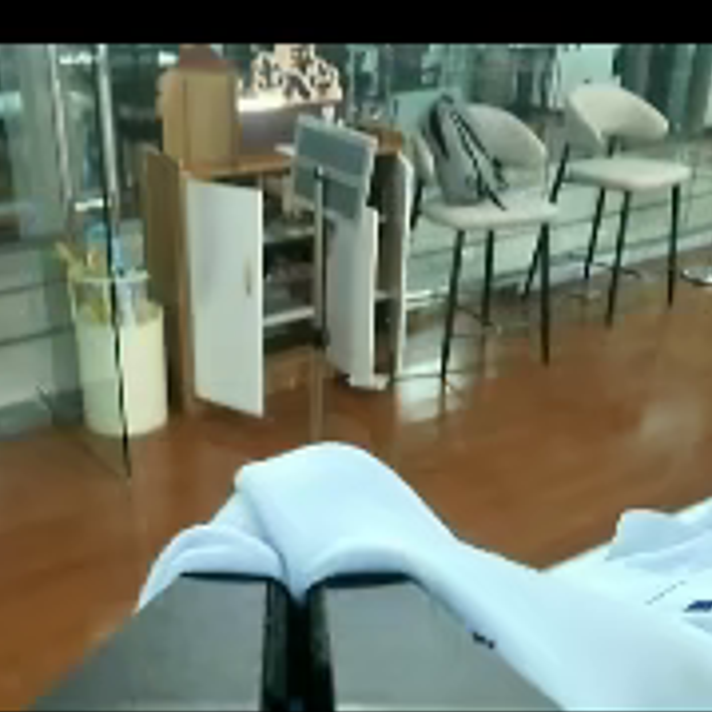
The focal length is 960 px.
1. quick q: the point at x=475, y=379 under 2 metres from the cam? Yes or no?
No
2. Estimate how far from the lens the point at x=296, y=375 is. [metres] Round it.
3.4
3. the depth at the point at x=137, y=387? [metres] Round it.
3.0
4. I'd like the distance from the camera to the point at x=232, y=224. [metres] Round it.
2.9
5. How far away from the viewer does the point at x=37, y=252 sit? [metres] Round it.
3.0
6. How far off is the point at x=387, y=216 from whoever took this picture? [metres] Round it.
3.3
